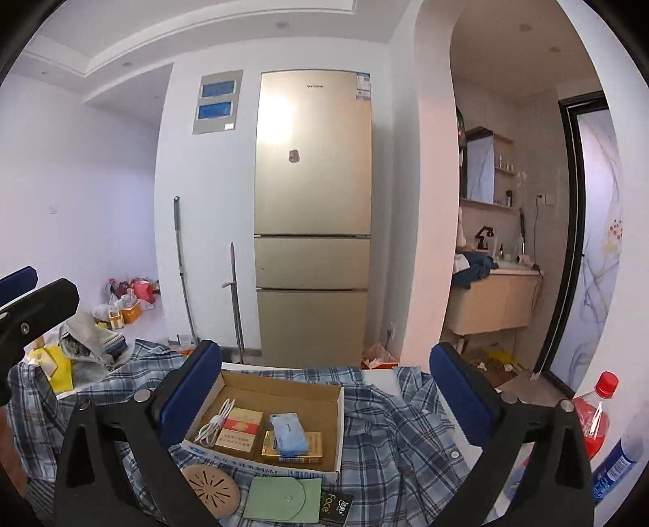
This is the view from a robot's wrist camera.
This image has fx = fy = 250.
* **camera distance difference the open cardboard box at pixel (284,385) vs the blue tissue pack at pixel (288,440):** 14.3 cm
* **the surface at (379,216) z distance from camera:** 158.9 cm
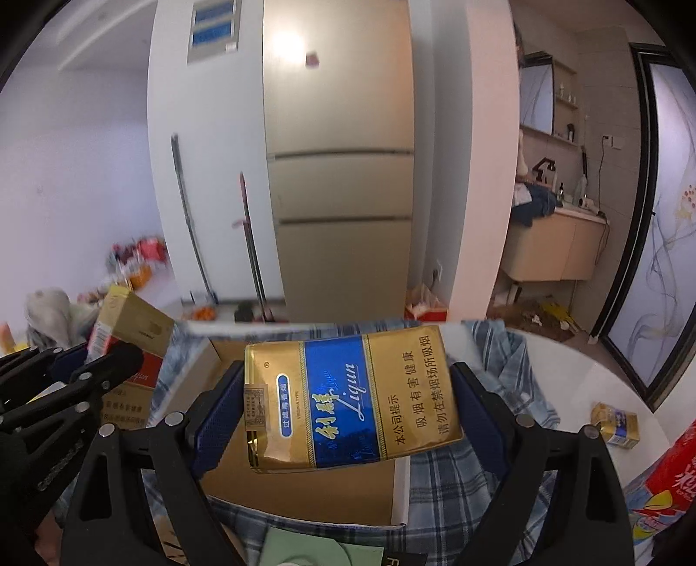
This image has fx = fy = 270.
* **the surface at (565,231) z distance from camera:** 100.2 cm
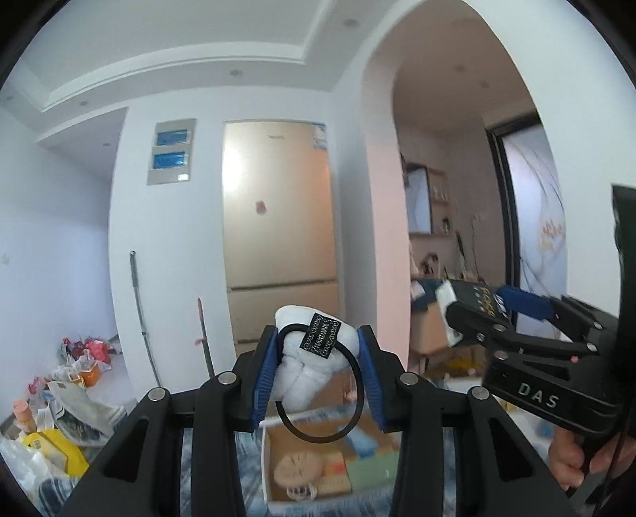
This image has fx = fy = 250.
* **the white fluffy hair scrunchie at pixel (313,358) z distance from camera:** 10.7 cm
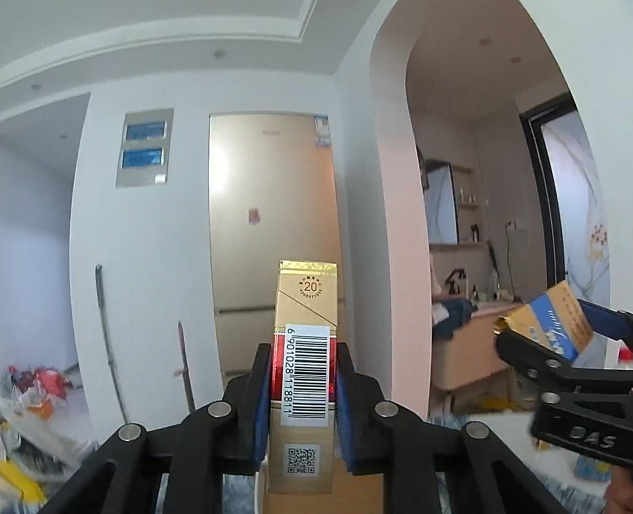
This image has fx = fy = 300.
* **the surface at (142,297) z distance from camera:** 144.0 cm
